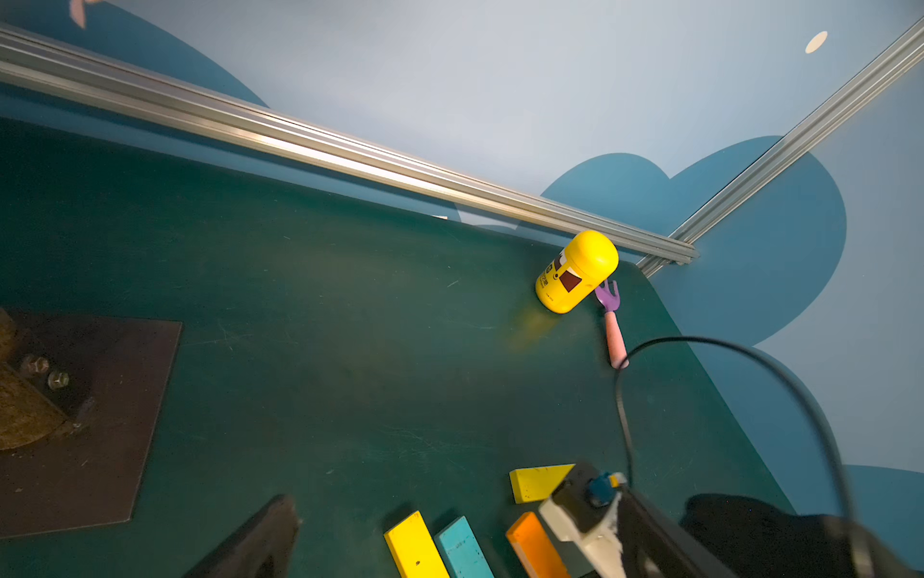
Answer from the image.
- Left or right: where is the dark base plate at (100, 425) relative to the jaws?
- Left, judging by the image.
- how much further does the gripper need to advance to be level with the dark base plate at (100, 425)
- Still 9.7 cm.
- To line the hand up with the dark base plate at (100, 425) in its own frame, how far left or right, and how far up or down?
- Go 24.0 cm to the left and 7.6 cm down.
